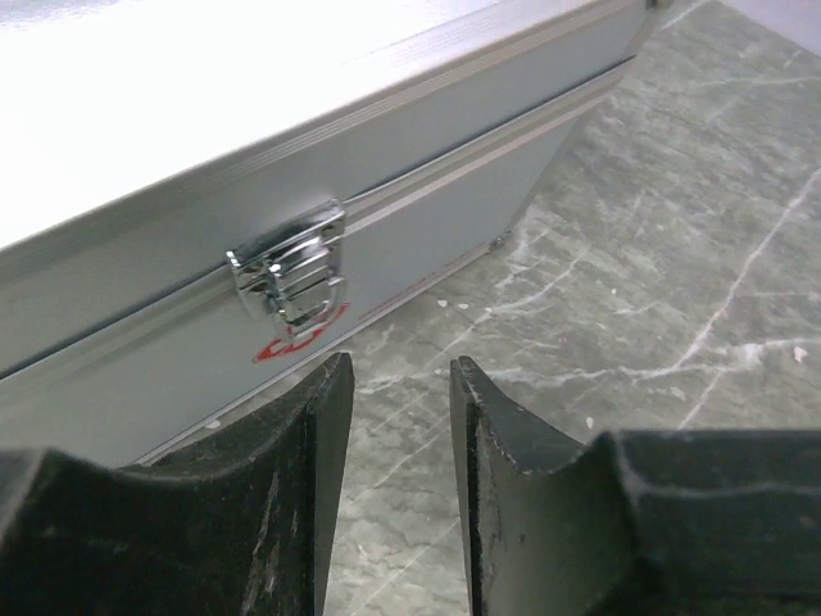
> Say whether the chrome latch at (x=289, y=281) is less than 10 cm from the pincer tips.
yes
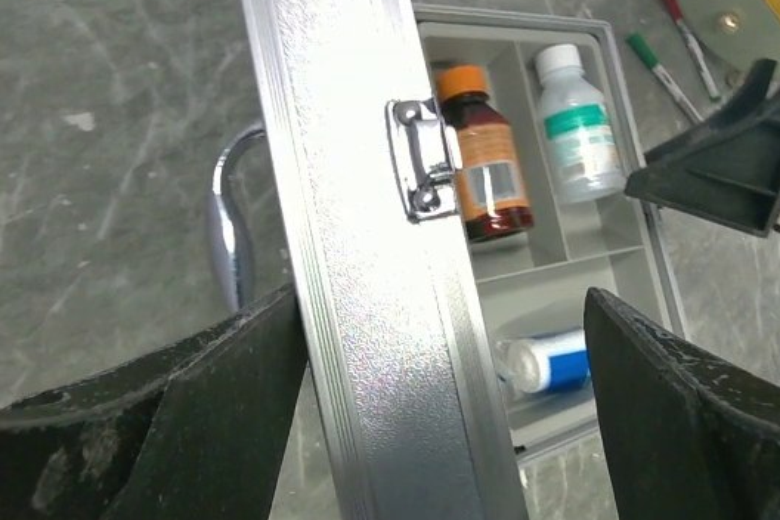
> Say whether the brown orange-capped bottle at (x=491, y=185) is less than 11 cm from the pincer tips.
no
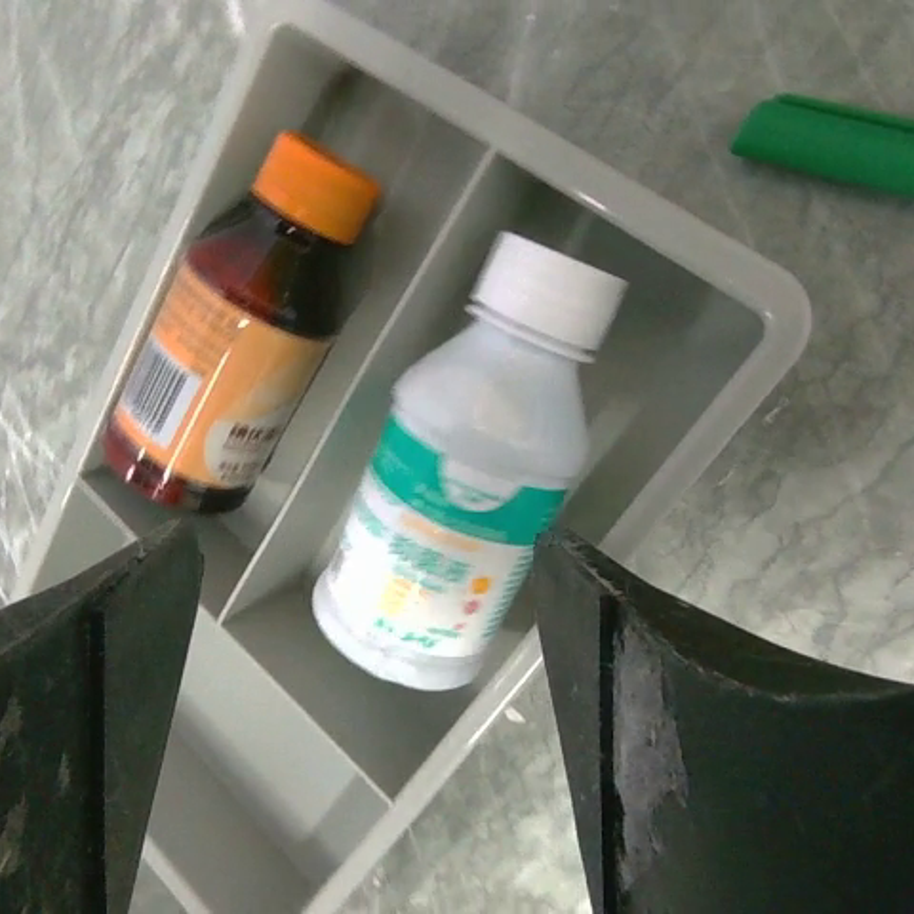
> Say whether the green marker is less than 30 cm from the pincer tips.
yes
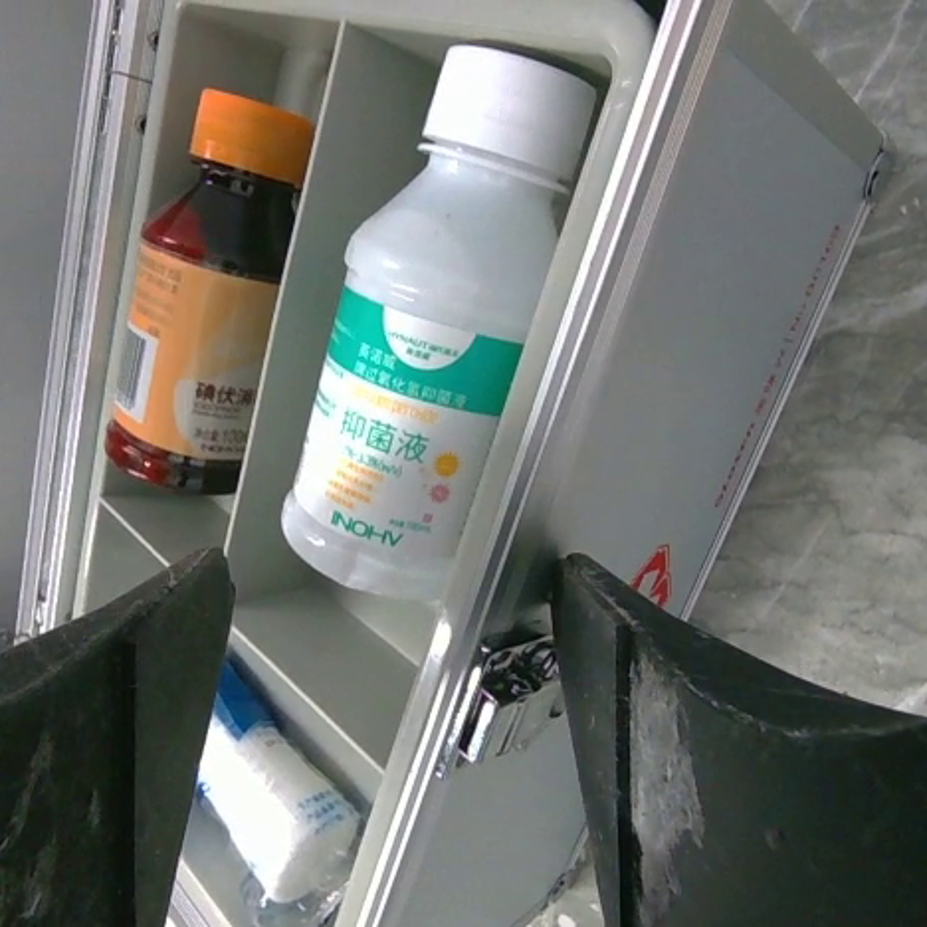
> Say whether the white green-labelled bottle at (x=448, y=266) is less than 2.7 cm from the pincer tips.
no
